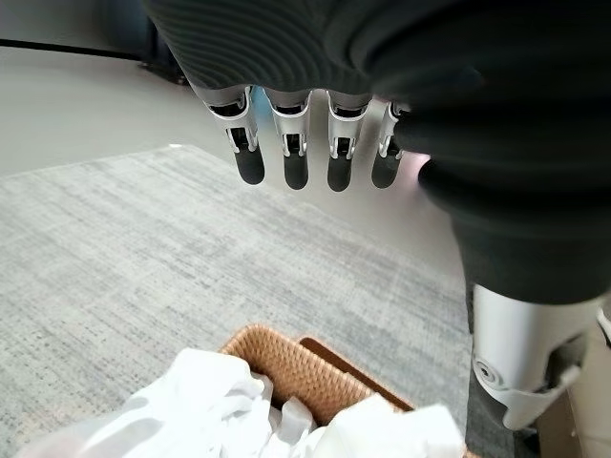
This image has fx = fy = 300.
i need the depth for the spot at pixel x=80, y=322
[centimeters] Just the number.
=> 46.7
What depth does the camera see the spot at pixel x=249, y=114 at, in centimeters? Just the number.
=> 13.5
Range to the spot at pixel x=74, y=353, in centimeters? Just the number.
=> 43.1
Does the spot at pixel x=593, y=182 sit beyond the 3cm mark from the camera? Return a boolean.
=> true
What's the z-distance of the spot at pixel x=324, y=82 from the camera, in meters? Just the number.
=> 0.072
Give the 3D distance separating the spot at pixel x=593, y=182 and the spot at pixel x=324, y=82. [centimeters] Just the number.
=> 6.3
